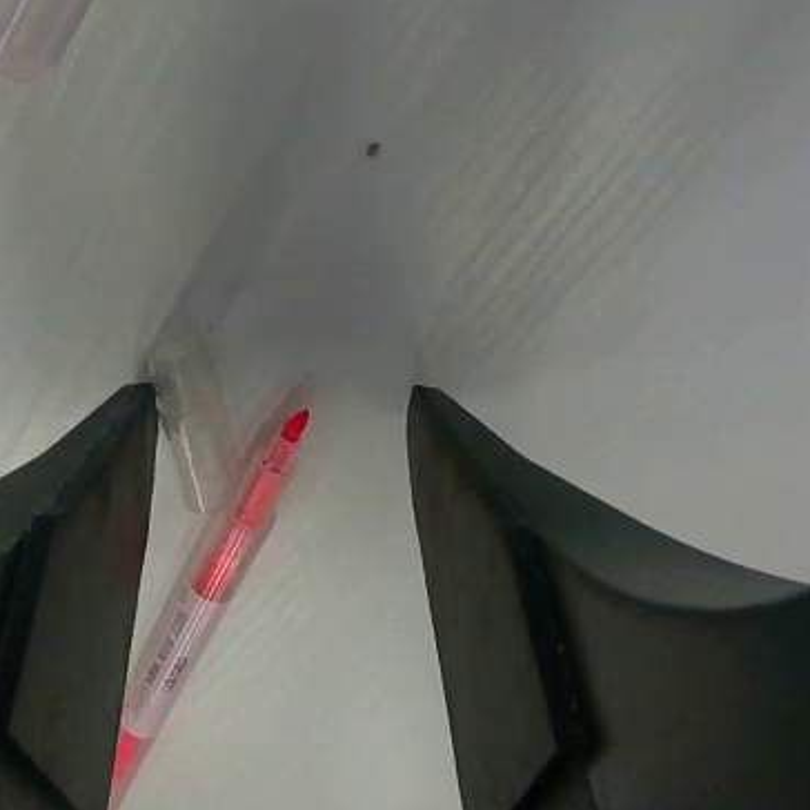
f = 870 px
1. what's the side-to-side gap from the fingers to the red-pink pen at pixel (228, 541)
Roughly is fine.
Should be 1 cm left.
